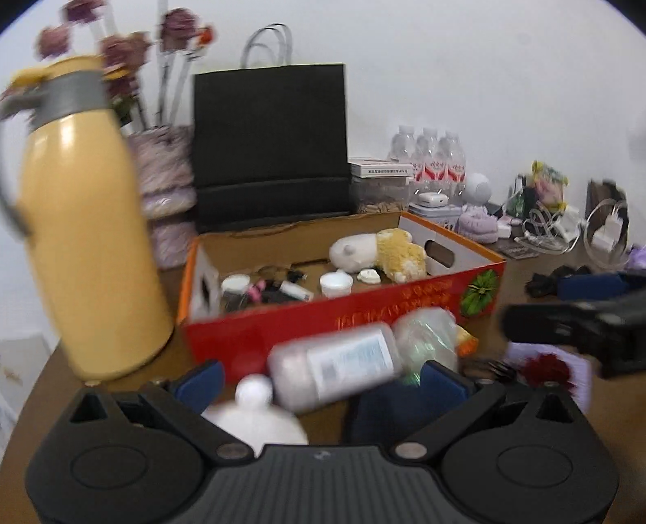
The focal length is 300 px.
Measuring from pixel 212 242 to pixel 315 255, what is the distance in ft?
0.503

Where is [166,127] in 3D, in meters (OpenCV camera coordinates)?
(-0.235, -0.210, 0.386)

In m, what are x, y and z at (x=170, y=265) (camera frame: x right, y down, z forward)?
(-0.257, 0.002, 0.469)

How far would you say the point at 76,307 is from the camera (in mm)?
196

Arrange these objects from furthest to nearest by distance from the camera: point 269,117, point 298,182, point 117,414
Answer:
1. point 298,182
2. point 269,117
3. point 117,414

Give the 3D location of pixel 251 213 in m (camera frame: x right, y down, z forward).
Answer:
(-0.116, -0.079, 0.479)

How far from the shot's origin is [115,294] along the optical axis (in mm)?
220

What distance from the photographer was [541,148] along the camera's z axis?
69.8 centimetres

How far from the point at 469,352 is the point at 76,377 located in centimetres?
40.3

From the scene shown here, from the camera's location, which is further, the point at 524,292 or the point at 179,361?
the point at 524,292

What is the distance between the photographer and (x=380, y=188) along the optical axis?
502 mm

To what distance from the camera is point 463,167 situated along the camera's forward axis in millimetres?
614

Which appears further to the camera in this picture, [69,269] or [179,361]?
[179,361]

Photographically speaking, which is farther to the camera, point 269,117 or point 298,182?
point 298,182

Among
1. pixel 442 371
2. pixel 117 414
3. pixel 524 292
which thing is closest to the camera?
pixel 117 414

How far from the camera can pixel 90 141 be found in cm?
18.4

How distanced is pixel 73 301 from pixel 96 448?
0.220 meters

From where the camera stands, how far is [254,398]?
0.194 metres

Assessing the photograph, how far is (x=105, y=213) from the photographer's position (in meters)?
0.203

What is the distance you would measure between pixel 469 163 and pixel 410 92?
9.14 inches

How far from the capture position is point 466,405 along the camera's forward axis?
0.074 meters

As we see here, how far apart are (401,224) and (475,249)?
0.534 feet

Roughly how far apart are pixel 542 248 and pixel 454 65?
463 mm
